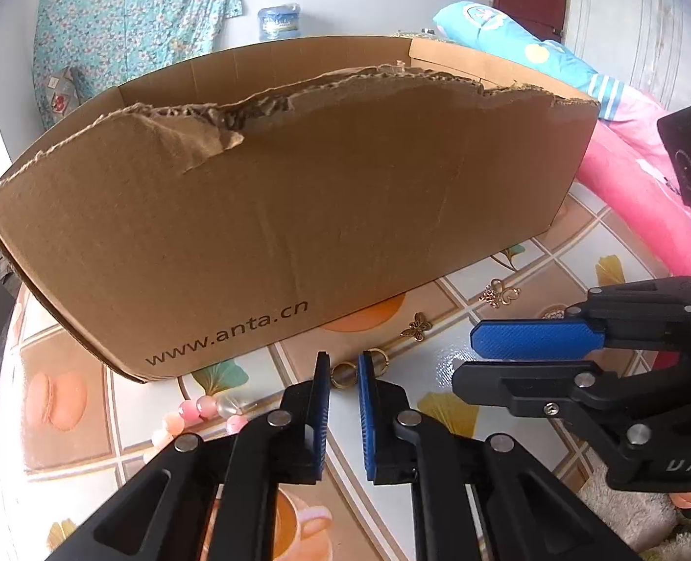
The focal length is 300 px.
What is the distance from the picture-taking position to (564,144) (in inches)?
4.97

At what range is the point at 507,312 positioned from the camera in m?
0.152

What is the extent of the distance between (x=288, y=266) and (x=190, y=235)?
0.038 m

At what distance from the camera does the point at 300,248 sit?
103 millimetres

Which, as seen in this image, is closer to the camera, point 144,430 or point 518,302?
point 144,430

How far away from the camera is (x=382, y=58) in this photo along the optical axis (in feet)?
0.834

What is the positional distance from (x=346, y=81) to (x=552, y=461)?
6.58 inches

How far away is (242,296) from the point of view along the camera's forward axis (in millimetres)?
107

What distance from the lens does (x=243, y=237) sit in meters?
0.088

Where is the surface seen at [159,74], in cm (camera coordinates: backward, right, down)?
(-17.7, -16.0, -18.0)

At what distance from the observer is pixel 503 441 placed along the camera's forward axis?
0.064m

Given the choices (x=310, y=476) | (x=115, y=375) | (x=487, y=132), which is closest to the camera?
(x=310, y=476)

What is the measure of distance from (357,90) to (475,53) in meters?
0.223

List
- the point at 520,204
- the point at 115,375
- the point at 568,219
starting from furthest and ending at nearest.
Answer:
the point at 568,219 → the point at 520,204 → the point at 115,375

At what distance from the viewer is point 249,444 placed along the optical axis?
6.5 cm

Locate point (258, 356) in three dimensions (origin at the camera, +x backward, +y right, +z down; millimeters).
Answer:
(-135, -41, 36)

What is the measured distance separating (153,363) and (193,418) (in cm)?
3.0

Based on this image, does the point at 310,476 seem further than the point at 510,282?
No

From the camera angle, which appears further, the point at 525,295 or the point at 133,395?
the point at 525,295

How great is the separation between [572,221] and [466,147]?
0.626 ft

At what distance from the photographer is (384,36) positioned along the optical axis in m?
0.235

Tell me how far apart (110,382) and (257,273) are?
11.1 cm

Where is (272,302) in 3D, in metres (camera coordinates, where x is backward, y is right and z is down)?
(-0.117, -0.029, 0.009)
